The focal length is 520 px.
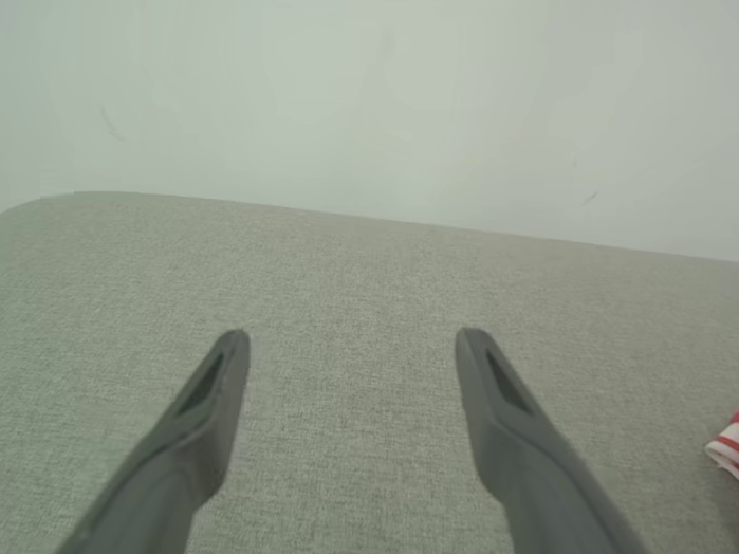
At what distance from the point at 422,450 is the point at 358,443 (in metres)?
0.029

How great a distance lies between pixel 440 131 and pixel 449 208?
0.310 ft

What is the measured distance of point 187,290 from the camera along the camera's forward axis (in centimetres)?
32.5

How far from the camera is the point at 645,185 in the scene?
64.5 cm

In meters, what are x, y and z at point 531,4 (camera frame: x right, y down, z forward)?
(0.167, -0.281, 0.567)

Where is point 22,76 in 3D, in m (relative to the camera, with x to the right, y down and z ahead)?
(-0.408, -0.237, 0.604)

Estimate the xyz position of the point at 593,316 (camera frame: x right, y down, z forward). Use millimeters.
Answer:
(147, 26, 344)

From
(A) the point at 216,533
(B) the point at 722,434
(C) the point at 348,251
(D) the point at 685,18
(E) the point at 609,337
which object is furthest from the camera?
(D) the point at 685,18

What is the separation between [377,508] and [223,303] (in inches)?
6.47

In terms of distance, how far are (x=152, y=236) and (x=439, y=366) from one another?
0.252 meters

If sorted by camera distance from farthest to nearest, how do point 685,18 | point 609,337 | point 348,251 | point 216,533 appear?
1. point 685,18
2. point 348,251
3. point 609,337
4. point 216,533

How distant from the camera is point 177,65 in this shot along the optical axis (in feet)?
1.962

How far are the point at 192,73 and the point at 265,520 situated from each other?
0.548 metres

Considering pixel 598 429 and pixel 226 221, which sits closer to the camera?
pixel 598 429

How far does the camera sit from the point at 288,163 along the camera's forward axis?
64.4 centimetres

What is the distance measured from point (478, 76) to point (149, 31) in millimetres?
367

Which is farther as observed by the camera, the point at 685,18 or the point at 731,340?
the point at 685,18

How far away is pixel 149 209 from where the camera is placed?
1.486 feet

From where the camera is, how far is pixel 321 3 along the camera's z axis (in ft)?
1.871

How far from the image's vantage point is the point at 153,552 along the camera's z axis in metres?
0.066

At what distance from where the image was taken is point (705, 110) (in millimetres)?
606

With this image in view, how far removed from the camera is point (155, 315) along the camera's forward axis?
11.76 inches

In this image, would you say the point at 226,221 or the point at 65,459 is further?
the point at 226,221
